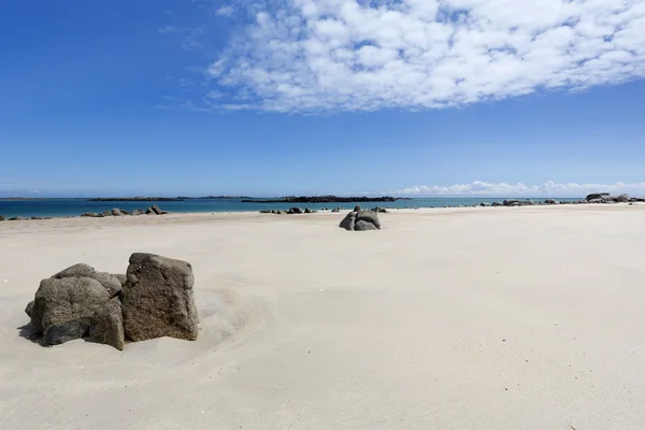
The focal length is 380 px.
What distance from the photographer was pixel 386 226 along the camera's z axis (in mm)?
19031

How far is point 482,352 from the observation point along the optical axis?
447cm

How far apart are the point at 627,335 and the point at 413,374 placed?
117 inches

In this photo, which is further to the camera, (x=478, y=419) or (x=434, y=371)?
(x=434, y=371)

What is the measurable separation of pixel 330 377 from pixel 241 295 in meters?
3.36

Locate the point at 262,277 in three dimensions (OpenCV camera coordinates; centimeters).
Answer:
(-127, 134, 821)

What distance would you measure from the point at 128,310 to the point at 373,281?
14.7 feet

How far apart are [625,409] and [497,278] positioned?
439 cm

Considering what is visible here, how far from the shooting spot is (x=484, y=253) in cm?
1048

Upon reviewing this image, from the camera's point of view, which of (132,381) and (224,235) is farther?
(224,235)

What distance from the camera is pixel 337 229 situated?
1778 centimetres

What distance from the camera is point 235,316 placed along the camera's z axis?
5902 millimetres

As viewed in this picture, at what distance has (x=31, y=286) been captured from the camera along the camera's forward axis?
24.8 feet

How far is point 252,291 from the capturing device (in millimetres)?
7164

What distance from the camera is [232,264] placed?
31.3 feet

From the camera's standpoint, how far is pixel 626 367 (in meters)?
4.04

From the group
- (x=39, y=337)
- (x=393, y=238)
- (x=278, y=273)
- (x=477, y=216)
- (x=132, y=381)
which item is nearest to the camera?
(x=132, y=381)

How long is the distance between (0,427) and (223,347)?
7.03 ft

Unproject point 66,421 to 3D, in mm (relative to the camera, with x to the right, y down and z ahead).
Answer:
(-2216, 1789, 3324)

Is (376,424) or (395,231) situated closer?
(376,424)

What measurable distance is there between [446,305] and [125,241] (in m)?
12.7

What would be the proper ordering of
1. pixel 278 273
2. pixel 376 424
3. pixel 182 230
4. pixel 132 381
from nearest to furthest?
pixel 376 424 → pixel 132 381 → pixel 278 273 → pixel 182 230

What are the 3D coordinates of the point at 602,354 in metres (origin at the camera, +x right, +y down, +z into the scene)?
(3.16, 1.57, 4.34)
